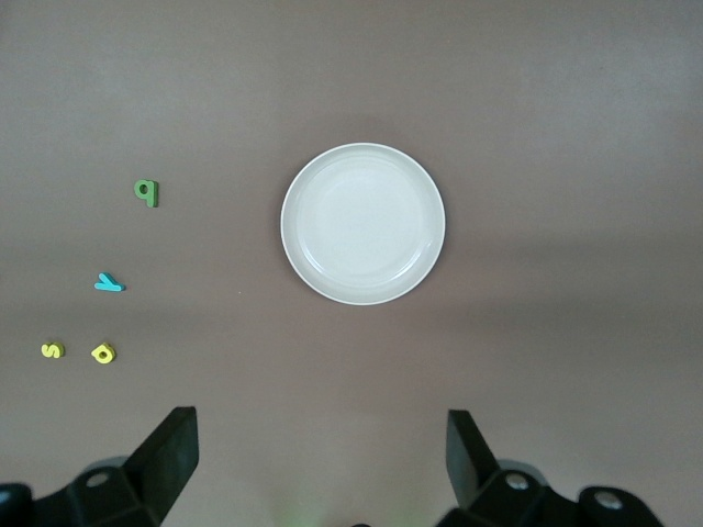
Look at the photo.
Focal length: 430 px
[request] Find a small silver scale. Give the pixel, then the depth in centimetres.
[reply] not in this picture
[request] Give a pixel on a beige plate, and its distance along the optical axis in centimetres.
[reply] (364, 223), 53.2cm
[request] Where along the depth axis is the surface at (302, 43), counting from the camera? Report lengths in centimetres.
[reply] 48.6
